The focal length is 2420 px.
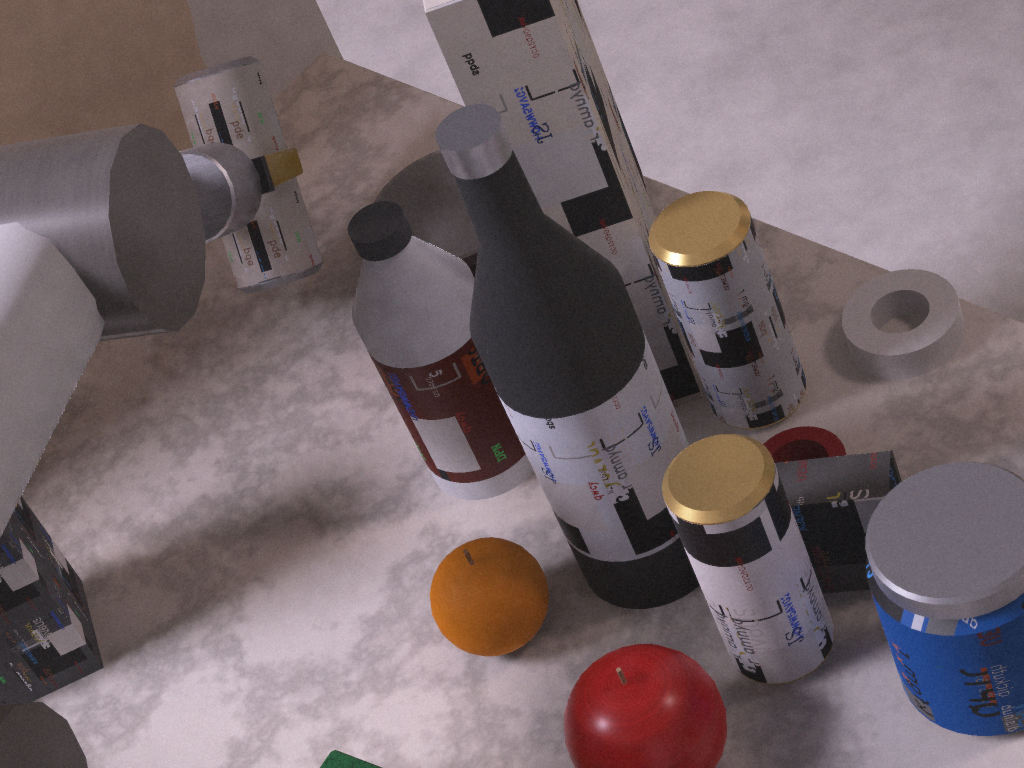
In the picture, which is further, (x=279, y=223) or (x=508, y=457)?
(x=279, y=223)

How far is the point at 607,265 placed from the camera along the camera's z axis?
1.124 meters

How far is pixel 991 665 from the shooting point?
1.074 metres

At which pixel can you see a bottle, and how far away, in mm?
(570, 373), 1111 mm

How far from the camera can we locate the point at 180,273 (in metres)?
1.175

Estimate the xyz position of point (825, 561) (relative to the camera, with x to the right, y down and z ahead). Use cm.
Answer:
(15.4, 8.7, 118.5)

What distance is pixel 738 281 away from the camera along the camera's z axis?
121.5cm

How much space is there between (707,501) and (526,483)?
9.58 inches

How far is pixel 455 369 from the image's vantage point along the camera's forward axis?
1.253 meters

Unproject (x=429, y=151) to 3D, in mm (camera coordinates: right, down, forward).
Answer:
(-53, -148, 1541)

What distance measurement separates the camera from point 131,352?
1.500 meters

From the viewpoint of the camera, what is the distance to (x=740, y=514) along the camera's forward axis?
108.4 centimetres

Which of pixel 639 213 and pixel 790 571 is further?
pixel 639 213

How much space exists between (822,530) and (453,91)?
1489 millimetres

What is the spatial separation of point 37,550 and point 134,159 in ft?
0.859

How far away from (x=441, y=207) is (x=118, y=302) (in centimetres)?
39.8

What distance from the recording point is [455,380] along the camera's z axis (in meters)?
1.257

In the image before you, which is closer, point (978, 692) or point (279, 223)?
point (978, 692)
